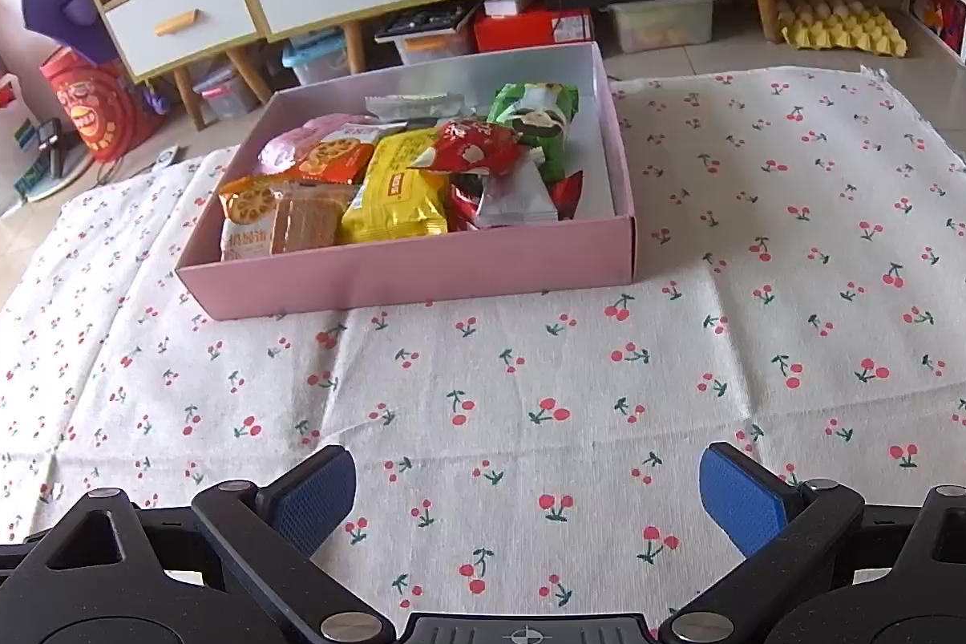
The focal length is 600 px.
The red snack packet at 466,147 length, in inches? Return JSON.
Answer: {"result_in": 1.7}
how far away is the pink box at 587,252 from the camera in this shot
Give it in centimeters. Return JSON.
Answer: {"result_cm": 28.5}
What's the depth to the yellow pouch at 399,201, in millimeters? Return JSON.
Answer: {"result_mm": 293}
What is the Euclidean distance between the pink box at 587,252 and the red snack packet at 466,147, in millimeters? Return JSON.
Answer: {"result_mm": 78}
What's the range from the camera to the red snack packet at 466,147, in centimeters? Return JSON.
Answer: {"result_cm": 28.4}
